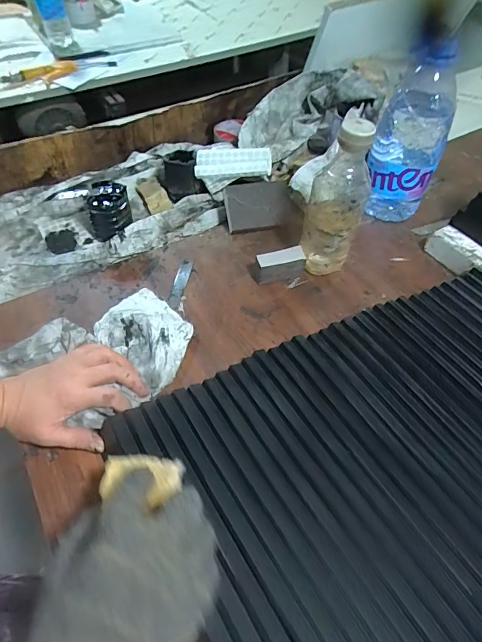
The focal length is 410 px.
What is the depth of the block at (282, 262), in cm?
57.8
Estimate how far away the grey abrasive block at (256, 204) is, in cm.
63.7
